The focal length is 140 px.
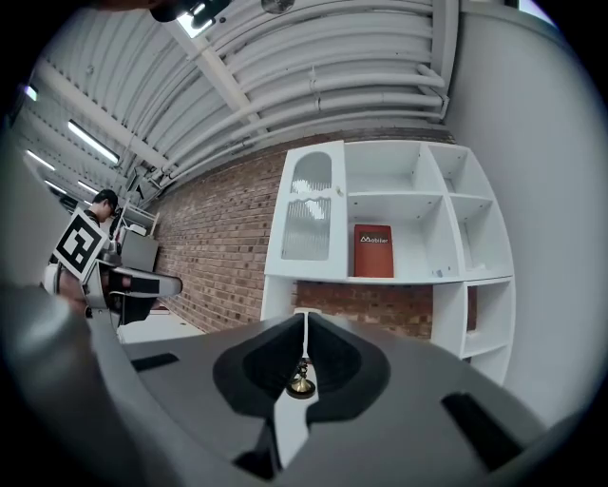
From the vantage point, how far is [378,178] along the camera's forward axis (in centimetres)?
76.9

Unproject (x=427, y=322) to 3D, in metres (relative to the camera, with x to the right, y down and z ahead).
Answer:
(0.604, 0.398, 0.541)

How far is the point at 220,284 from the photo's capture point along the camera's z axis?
988 mm

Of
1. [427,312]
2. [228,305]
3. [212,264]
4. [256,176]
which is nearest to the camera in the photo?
[427,312]

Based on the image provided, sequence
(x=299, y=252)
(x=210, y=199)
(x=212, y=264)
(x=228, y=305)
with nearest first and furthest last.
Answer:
(x=299, y=252), (x=228, y=305), (x=212, y=264), (x=210, y=199)

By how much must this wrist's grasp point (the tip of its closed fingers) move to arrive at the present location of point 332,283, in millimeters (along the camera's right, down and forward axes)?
(147, 163, 643)

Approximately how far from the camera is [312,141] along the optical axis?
1162mm

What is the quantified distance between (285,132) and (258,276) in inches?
50.72

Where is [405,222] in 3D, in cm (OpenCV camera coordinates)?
(50.6, -11.2, 65.1)

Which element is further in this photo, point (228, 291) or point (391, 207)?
point (228, 291)

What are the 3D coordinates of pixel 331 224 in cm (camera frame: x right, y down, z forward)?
(8.6, -7.0, 50.1)

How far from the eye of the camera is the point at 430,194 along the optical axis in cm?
43.6

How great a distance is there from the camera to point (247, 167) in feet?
4.345

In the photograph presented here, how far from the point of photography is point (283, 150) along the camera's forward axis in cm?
123.1

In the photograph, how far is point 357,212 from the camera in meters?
0.640

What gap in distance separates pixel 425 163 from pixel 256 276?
3.772 ft

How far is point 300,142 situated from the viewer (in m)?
1.204

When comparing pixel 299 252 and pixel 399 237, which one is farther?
pixel 399 237

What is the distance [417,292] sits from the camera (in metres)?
0.602

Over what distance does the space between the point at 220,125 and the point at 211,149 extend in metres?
0.376

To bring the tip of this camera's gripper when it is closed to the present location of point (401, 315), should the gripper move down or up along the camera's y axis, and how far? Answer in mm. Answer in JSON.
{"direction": "down", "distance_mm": 304}

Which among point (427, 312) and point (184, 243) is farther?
point (184, 243)

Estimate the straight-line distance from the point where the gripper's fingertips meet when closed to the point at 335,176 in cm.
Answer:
57.3

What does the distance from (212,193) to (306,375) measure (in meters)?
1.803

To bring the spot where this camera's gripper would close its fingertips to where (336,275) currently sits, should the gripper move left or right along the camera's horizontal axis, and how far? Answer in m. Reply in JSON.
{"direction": "right", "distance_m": 0.101}

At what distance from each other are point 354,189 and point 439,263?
0.578m

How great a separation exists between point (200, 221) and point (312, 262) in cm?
145.8
